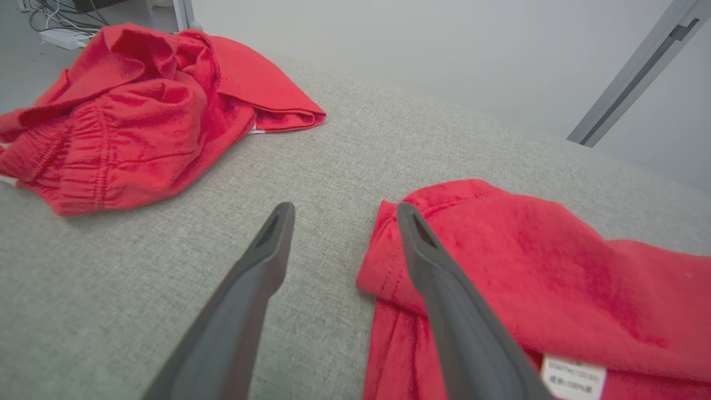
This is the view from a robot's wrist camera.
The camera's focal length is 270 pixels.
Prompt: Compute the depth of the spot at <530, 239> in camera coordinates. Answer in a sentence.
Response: The spot at <530, 239> is at a depth of 14.5 centimeters.

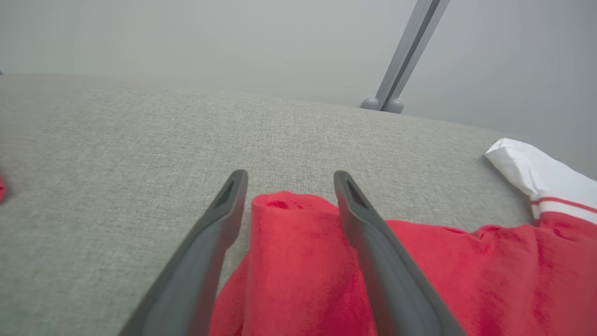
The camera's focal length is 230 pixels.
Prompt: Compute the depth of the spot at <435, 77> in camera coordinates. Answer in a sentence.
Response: The spot at <435, 77> is at a depth of 52.2 centimeters.

